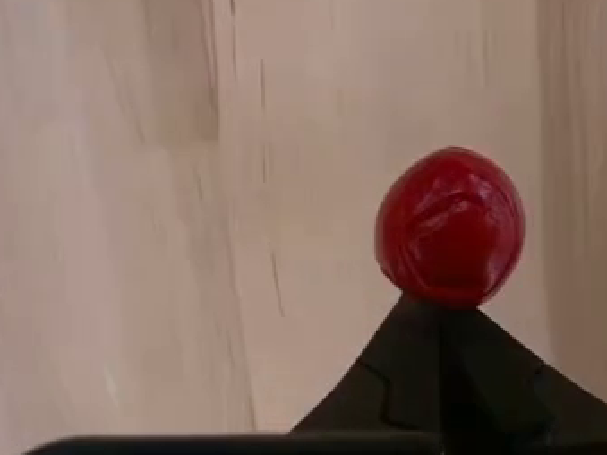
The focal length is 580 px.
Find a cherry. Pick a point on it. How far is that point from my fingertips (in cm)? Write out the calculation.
Where the fingertips would meet: pixel (443, 312), depth ≈ 10.9 cm
Cherry: pixel (452, 217), depth ≈ 9.1 cm
Forward = object depth - fingertip depth = 9.1 - 10.9 = -1.8 cm
Right of the fingertips ≈ 0.0 cm
Down from the fingertips ≈ -1.8 cm
Straight-line distance = √(forward² + right² + down²) = √((-1.8)² + 0.0² + (-1.8)²) = 2.5 cm
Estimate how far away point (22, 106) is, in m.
0.196
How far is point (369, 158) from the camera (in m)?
0.205
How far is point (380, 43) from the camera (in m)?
0.199
